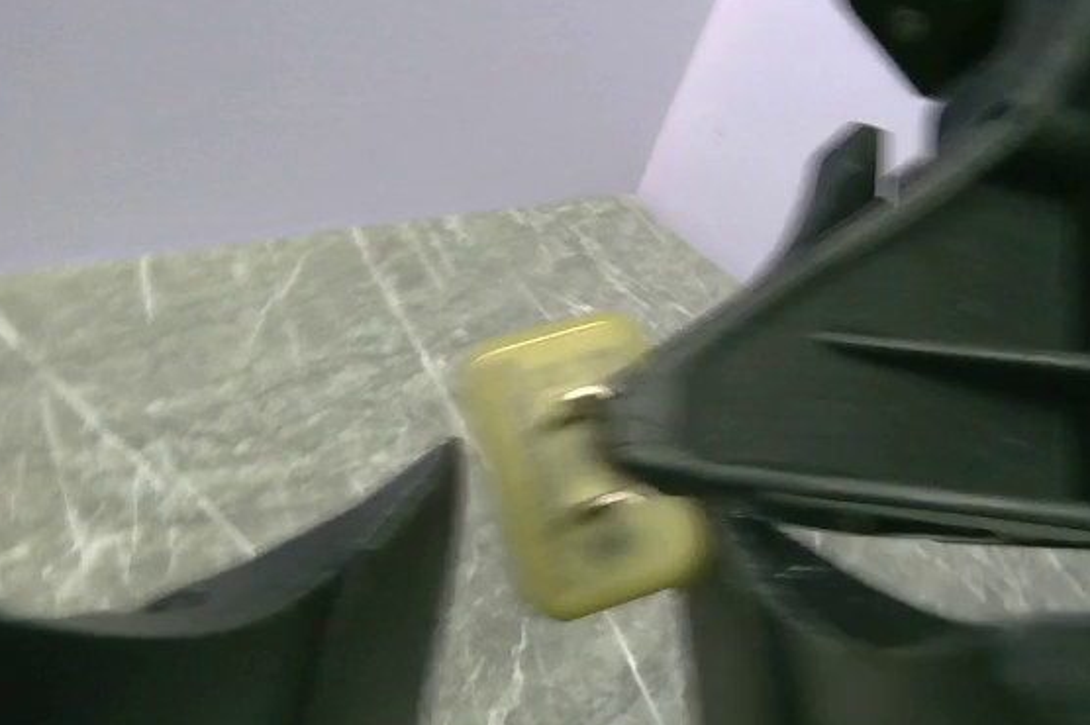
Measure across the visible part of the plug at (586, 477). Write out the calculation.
Real size ≈ 3.9 cm
Opposite edges: (539, 330), (627, 600)
Size in pixels = sqrt((627 - 539)^2 + (600 - 330)^2) = 284 px
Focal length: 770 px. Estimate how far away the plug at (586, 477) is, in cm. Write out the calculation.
Depth = focal length * real size / size in pixels = 770 * 3.9 / 284 = 10.6 cm
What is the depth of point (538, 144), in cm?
67.4
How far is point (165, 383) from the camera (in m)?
0.400
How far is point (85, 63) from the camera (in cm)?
38.8
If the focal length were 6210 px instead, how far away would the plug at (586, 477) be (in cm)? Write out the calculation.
Depth = focal length * real size / size in pixels = 6210 * 3.9 / 284 = 85.3 cm
